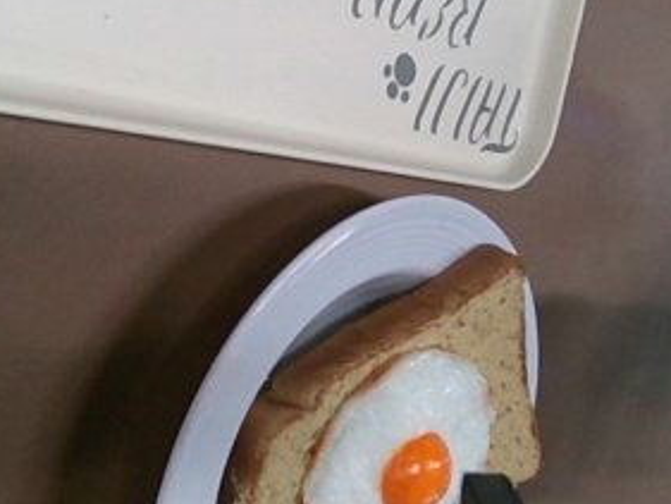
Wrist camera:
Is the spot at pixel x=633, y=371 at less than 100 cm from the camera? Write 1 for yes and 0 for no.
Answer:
1
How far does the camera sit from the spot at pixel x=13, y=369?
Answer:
I'd estimate 26.8 cm.
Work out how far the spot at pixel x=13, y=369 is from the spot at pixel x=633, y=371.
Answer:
roughly 43.9 cm
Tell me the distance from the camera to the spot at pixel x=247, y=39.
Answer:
The camera is 30.1 cm from the spot at pixel x=247, y=39.
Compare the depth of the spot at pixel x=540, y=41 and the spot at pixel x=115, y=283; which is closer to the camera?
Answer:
Looks like the spot at pixel x=115, y=283.
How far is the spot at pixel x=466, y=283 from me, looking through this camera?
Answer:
35.9 cm or so.
